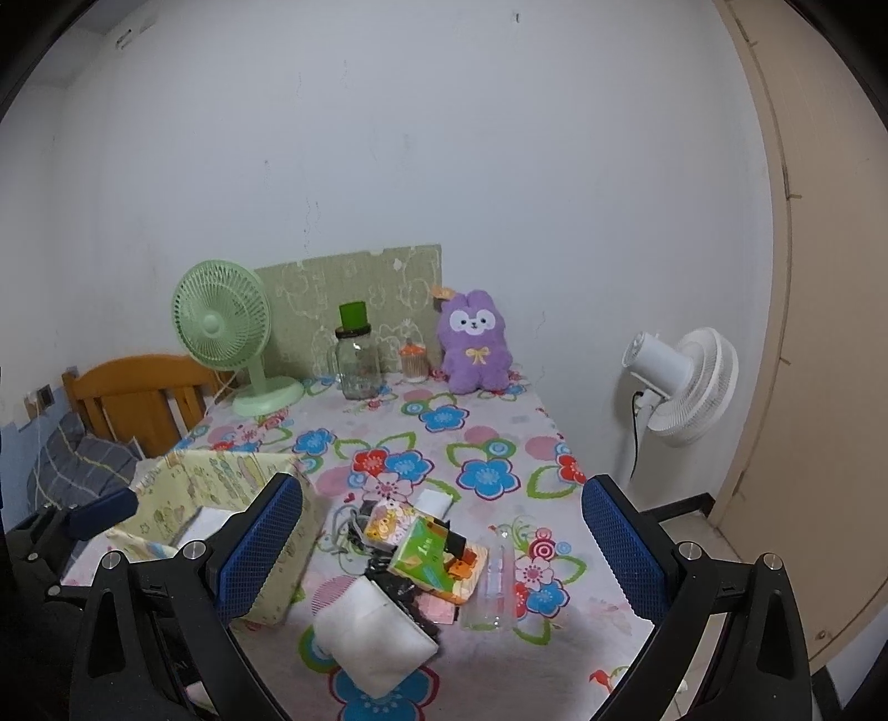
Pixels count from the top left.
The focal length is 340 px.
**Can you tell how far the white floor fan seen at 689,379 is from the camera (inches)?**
Estimated at 23.4 inches.

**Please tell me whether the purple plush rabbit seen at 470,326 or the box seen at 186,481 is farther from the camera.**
The purple plush rabbit sits farther back.

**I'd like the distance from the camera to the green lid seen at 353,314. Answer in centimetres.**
The camera is 61.2 centimetres from the green lid seen at 353,314.

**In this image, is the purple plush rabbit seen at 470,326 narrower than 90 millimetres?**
Nope

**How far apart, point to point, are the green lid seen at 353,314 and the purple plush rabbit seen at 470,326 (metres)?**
Somewhere around 0.225 metres.

